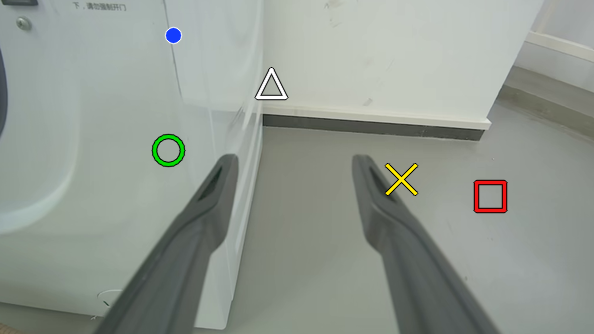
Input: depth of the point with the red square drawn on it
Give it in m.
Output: about 0.754 m
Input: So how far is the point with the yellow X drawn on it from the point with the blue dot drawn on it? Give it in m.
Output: about 0.716 m
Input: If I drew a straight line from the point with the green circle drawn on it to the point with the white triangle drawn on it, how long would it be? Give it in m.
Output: about 0.665 m
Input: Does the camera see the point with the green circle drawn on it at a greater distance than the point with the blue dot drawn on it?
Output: yes
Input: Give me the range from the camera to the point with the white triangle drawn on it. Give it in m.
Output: about 0.839 m
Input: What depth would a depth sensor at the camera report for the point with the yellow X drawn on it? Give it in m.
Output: about 0.780 m
